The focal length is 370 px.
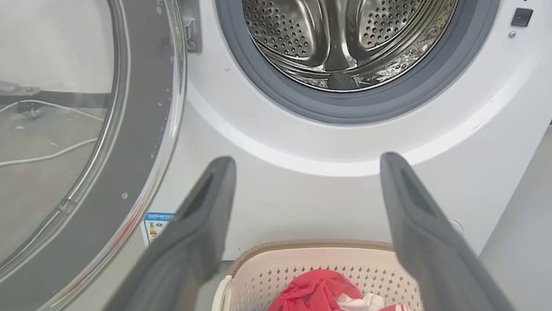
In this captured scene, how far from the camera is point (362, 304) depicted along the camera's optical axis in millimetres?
560

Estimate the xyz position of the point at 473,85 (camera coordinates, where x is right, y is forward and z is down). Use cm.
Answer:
(26.9, 46.7, -9.5)

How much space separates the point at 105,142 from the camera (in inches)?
13.32

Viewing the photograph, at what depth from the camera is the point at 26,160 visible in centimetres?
28.7

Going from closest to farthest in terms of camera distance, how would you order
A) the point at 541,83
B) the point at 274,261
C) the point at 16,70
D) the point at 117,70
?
the point at 16,70
the point at 117,70
the point at 541,83
the point at 274,261

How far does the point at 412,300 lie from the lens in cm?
54.6

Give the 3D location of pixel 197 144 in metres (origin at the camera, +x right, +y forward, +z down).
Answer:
(-0.107, 0.516, -0.015)

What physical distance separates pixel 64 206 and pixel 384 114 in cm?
38.1

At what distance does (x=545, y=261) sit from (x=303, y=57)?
2.239 feet

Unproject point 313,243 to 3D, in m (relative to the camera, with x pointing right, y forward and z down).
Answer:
(0.056, 0.547, 0.131)

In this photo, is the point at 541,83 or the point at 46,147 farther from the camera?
the point at 541,83

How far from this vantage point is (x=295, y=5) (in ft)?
2.54

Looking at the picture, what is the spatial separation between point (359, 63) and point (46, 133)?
27.06 inches

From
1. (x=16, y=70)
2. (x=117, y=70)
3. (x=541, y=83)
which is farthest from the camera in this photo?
(x=541, y=83)

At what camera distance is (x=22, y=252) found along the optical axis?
0.30 m

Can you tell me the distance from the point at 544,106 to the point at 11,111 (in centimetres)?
58.3

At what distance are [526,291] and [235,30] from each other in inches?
27.16

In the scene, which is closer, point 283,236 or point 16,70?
point 16,70

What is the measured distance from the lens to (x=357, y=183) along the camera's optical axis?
1.798 ft

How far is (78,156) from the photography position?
1.069 ft

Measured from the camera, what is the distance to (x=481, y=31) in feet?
1.39

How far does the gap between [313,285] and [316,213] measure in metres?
0.11

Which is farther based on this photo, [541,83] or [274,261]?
[274,261]
